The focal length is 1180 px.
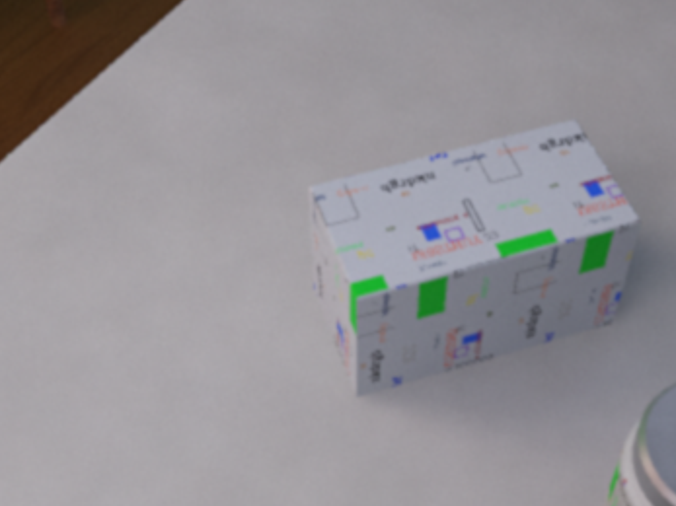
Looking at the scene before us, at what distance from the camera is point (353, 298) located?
0.453m

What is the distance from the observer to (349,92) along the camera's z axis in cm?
62.2

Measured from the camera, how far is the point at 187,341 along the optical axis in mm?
524

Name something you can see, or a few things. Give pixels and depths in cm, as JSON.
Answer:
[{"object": "box", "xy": [468, 253], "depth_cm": 46.1}]

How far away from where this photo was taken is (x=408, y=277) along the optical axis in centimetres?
45.4

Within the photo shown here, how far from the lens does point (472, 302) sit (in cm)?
47.6

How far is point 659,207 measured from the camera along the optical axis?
0.569 metres

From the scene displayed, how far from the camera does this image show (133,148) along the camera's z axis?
0.599 m
